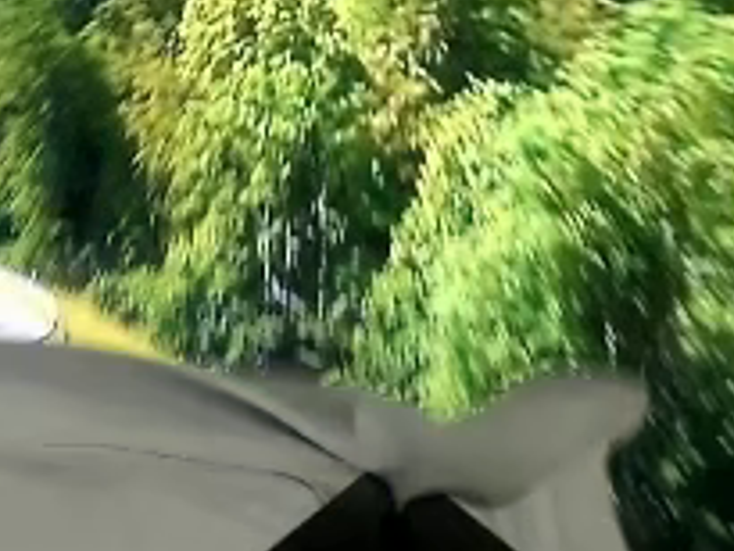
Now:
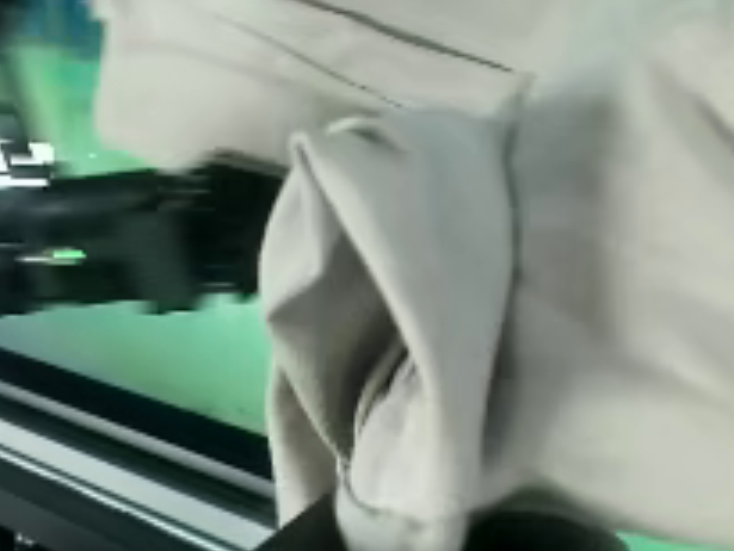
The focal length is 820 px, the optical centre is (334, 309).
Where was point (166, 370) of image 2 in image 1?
out of view
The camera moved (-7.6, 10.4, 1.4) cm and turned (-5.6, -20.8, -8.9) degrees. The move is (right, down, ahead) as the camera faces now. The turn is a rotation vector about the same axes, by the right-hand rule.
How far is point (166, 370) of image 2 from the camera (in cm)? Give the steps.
Same point in image 1: out of view, so can't triangulate
Depth ≈ 61.7 cm
